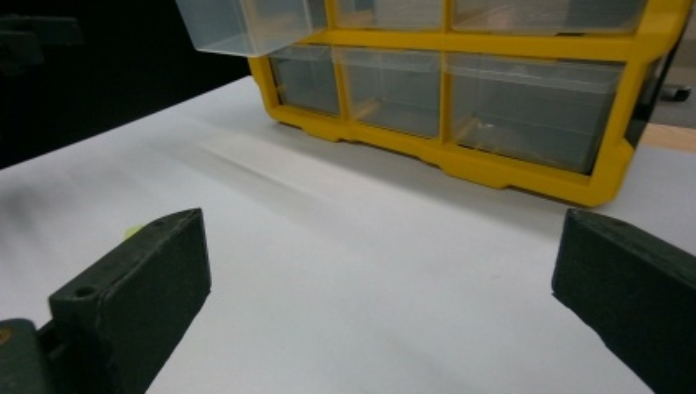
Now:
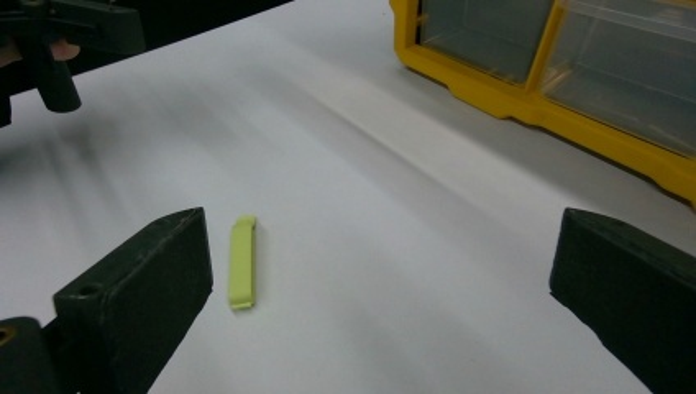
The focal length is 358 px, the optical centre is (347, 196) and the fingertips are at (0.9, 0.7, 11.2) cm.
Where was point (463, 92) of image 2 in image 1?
[311, 129]
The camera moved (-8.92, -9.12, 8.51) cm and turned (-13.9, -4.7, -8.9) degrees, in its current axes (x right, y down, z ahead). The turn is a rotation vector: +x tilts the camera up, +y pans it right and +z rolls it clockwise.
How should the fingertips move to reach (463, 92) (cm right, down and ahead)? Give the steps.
Match in image 1: (311, 129)
Lens distortion: small
Corrected for the turn = (311, 129) rotated by (13.9, 4.7, 8.9) degrees = (358, 31)
Parallax in x = 358 − 463 = -105 px
Pixels from centre = 358 − 347 = 11 px
Depth = (focal length × move right − pixels from centre × move ahead) ÷ parallax = (358 × (-8.92) − 11 × 8.51) ÷ (-105) = (-3193.36 − 93.61) ÷ (-105) = -3286.97 ÷ (-105) = 31.3 cm
Right of the camera = (x − centre x) × depth ÷ focal length = (463 − 347) × 31.3 ÷ 358 = 10.1 cm
Down from the camera = (y − centre y) × depth ÷ focal length = (92 − 196) × 31.3 ÷ 358 = -9.1 cm
Offset = (right, down, depth) − fingertips = (10.1, -9.1, 31.3) − (0.9, 0.7, 11.2) = (9.2, -9.8, 20.1) cm
Is that point where the fingertips would close? no
